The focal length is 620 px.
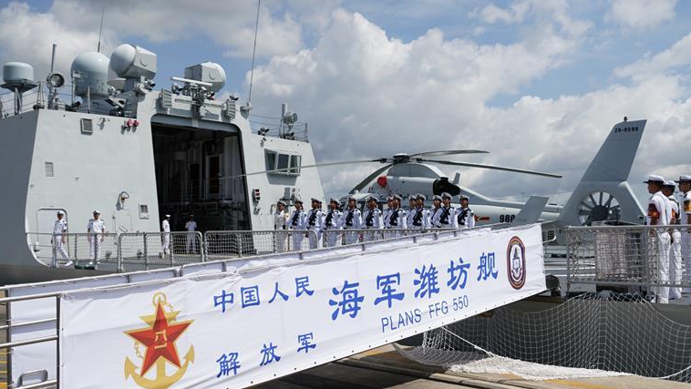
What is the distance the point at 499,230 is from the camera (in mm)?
8210

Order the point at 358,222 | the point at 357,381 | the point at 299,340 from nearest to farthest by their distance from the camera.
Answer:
the point at 299,340 < the point at 357,381 < the point at 358,222

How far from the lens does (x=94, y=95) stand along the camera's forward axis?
20.3 m

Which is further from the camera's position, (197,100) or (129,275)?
(197,100)

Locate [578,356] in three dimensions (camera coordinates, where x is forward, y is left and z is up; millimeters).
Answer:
(8507, -3175, -2213)

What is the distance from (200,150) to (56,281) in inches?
662

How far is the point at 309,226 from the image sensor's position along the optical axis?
15.0 meters

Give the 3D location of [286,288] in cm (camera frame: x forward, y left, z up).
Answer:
(549, 52, -83)

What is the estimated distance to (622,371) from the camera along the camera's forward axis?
8080 millimetres

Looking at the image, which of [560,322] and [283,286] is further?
[560,322]

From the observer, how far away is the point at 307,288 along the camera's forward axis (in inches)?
223

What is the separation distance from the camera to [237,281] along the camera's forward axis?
16.9 feet

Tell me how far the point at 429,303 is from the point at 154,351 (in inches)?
131

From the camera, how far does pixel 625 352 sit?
26.6ft

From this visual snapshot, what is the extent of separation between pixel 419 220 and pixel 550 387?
23.6 ft

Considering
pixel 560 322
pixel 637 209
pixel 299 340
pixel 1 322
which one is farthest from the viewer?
pixel 637 209

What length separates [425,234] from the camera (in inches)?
311

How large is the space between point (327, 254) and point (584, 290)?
4.18 meters

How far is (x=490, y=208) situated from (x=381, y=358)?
70.2ft

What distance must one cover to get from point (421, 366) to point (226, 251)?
22.0 ft

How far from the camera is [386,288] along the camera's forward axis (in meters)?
6.46

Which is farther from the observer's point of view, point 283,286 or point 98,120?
point 98,120

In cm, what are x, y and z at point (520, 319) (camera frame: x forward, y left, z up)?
(903, -253, -181)
